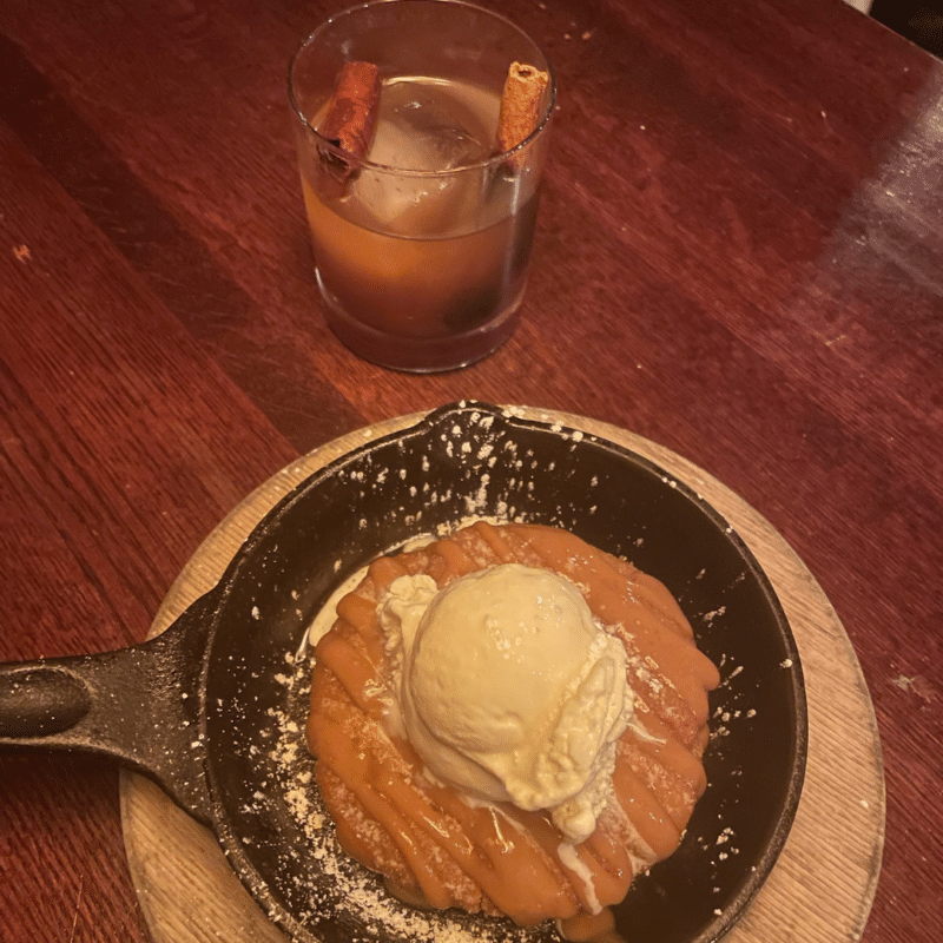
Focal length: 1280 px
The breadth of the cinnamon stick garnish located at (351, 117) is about 0.6 inches.
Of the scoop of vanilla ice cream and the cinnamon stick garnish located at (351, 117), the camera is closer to the scoop of vanilla ice cream.
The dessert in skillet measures 4.1 inches across.
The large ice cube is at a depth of 15.2 inches.
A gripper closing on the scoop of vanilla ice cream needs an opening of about 2.2 inches.
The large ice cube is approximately 1.9 inches in width.
